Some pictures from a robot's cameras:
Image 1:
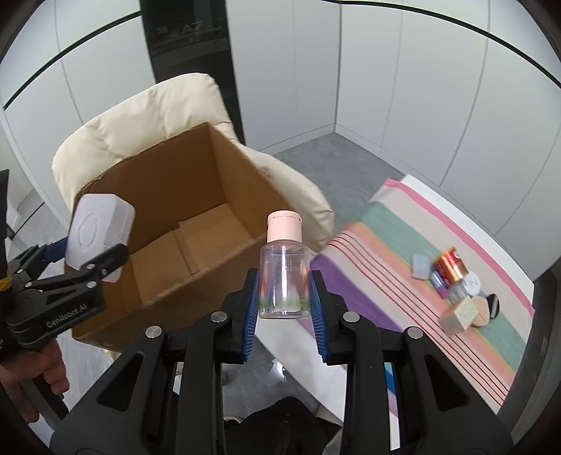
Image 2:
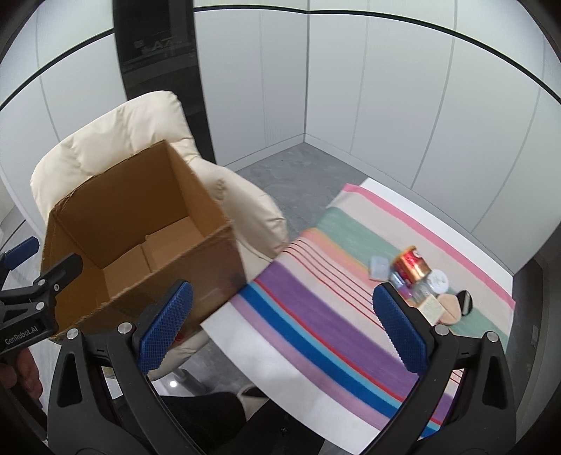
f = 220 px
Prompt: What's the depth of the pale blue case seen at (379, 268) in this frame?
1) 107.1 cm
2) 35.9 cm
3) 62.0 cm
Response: 2

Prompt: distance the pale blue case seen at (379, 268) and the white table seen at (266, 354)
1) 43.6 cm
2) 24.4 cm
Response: 2

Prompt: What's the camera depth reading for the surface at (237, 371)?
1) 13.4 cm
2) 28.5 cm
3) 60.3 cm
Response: 3

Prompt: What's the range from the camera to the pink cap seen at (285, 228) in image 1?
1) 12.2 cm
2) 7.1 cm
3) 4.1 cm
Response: 1

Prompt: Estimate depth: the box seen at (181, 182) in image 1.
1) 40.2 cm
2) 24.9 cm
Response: 1

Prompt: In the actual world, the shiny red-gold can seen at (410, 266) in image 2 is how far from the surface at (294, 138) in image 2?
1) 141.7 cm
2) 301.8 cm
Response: 1

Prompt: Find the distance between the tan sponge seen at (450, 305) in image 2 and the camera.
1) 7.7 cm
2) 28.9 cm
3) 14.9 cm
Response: 2

